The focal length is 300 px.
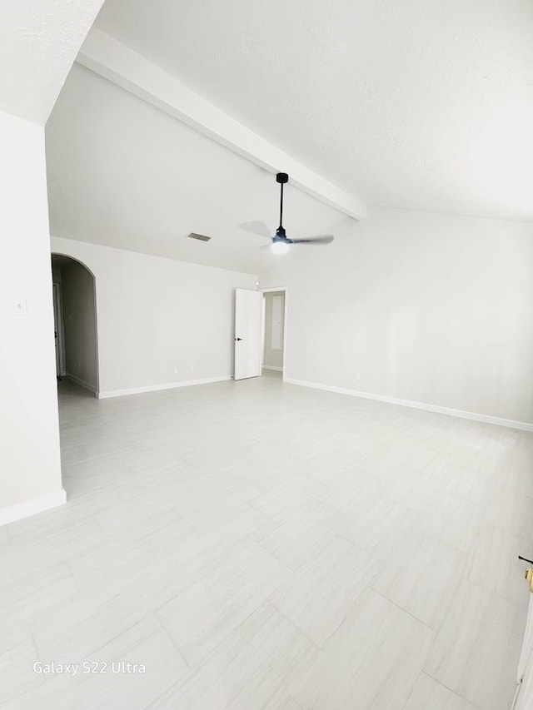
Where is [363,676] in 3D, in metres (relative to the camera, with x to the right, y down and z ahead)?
(0.38, 1.27, 1.19)

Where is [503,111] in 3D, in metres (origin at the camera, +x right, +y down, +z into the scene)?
(1.50, -1.54, 1.91)

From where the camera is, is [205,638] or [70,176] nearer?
[205,638]

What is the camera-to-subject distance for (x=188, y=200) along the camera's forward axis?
419cm

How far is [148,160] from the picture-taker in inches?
132

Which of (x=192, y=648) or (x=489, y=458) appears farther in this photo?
(x=489, y=458)

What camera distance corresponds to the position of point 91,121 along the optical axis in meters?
2.78

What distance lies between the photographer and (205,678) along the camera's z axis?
1168mm

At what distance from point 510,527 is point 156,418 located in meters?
3.89

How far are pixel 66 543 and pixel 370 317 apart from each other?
518cm

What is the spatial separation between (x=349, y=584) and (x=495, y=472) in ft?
7.27

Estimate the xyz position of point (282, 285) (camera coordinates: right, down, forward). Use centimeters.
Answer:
(37, -159, 692)

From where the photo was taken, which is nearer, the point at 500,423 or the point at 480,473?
the point at 480,473

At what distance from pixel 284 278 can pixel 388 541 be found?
575 cm

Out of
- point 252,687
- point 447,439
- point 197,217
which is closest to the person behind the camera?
point 252,687

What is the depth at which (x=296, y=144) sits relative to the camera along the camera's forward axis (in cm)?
319

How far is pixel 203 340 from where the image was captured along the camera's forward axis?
6.48 m

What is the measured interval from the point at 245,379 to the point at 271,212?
3760mm

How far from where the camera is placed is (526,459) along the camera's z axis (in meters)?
3.22

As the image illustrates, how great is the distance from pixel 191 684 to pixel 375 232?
5.80 meters

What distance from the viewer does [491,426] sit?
4.28 m

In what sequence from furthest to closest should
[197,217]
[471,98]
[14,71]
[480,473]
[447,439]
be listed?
1. [197,217]
2. [447,439]
3. [480,473]
4. [471,98]
5. [14,71]

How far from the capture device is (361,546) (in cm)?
191
